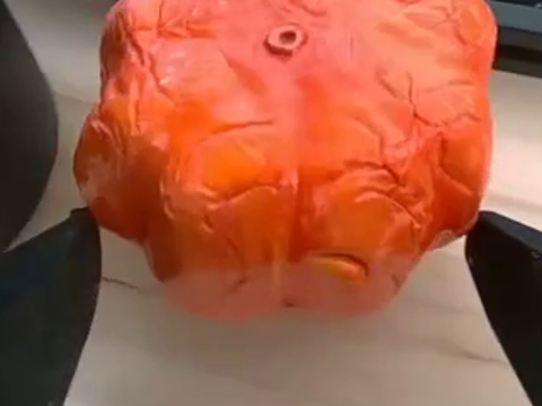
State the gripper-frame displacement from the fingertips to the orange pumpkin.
0.5 centimeters left, 2.5 centimeters up, 2.3 centimeters back
